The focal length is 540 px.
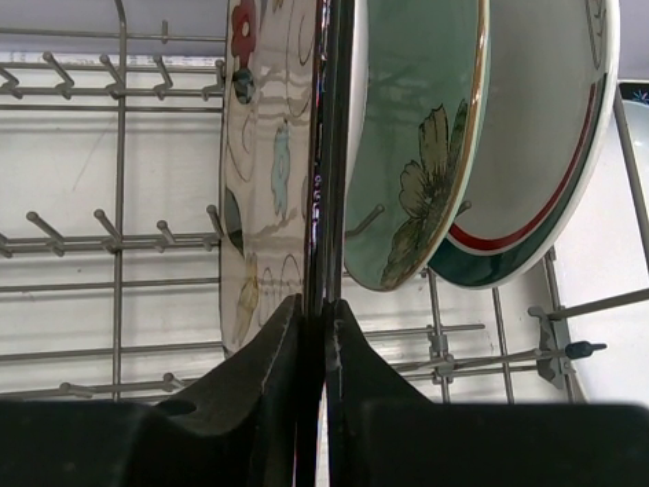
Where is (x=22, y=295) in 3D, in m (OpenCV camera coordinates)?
(-0.188, 0.032, 0.339)

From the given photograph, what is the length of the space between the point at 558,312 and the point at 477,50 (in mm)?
180

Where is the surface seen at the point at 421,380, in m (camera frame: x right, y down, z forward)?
(0.063, 0.089, 0.346)

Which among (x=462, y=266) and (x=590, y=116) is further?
(x=462, y=266)

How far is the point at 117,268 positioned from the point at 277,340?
0.267m

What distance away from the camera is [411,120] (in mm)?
261

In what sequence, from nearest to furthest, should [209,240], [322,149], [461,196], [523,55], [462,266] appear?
[322,149] < [461,196] < [523,55] < [462,266] < [209,240]

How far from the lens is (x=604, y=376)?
389 millimetres

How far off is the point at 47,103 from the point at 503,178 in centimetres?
30.7

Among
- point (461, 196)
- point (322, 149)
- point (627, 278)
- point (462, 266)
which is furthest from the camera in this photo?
point (627, 278)

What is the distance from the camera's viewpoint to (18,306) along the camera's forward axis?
0.336 meters

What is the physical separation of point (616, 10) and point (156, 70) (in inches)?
11.73

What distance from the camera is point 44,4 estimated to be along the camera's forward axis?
0.348 m

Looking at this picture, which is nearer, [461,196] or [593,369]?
[461,196]

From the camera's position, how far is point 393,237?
0.900ft

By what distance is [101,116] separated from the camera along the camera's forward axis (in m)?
0.378

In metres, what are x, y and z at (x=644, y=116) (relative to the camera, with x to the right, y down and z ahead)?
(0.261, -0.104, 0.430)

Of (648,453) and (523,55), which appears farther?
(523,55)

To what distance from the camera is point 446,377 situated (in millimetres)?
344

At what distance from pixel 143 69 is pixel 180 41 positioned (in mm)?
33

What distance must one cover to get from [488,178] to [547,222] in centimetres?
5.1

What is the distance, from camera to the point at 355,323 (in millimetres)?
122

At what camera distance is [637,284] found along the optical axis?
41.4 cm
